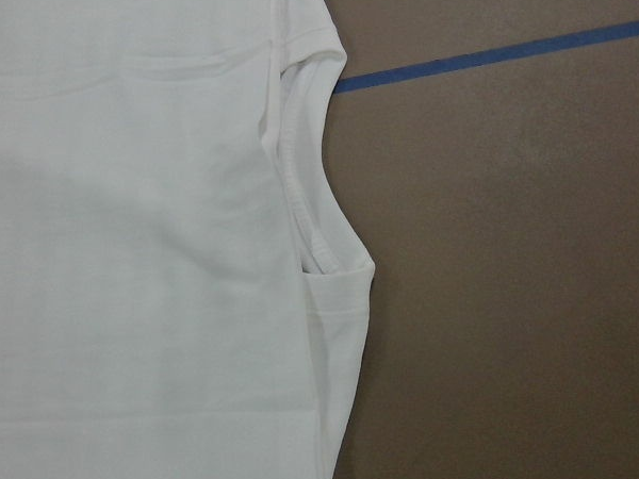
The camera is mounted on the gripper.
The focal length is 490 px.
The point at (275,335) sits 27.5 cm from the camera.
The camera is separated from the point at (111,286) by 30.8 cm.
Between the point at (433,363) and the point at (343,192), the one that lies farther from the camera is the point at (343,192).
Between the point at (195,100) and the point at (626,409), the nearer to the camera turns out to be the point at (626,409).
